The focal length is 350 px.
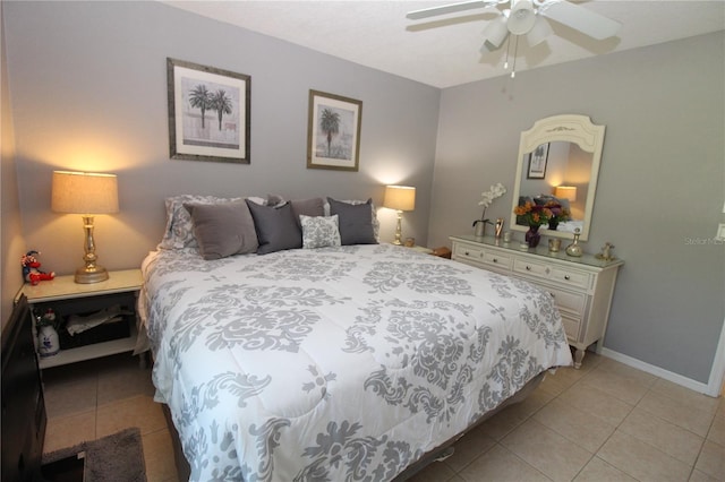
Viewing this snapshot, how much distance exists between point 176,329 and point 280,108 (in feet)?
7.28

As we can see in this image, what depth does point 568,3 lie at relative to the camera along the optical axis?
1.58m

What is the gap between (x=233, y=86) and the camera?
272 cm

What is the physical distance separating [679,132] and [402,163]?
233 cm

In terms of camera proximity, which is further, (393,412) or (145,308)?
(145,308)

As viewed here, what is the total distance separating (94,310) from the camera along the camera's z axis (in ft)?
7.11

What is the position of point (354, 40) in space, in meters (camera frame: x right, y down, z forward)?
(-0.07, -1.62, 2.80)

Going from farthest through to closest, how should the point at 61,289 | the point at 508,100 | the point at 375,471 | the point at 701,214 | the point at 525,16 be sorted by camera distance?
1. the point at 508,100
2. the point at 701,214
3. the point at 61,289
4. the point at 525,16
5. the point at 375,471

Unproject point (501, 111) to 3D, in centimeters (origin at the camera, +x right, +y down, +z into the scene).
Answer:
(142, -132, 355)

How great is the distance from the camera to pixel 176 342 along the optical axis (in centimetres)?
129

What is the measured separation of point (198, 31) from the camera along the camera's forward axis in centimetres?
251

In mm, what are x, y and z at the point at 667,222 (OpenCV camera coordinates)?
(2245, -137, 2559)

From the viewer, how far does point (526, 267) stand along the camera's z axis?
3.02 meters

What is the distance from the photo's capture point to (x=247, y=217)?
241 cm

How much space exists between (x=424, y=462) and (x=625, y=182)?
2.65m

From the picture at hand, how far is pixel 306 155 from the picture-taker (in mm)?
3221

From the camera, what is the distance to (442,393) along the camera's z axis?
4.52ft

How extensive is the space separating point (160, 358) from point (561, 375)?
2.61m

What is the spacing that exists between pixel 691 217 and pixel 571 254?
774 mm

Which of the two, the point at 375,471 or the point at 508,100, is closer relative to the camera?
the point at 375,471

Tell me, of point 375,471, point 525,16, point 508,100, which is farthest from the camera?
point 508,100

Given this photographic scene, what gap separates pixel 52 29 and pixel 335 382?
2.62m

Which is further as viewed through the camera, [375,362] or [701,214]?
[701,214]
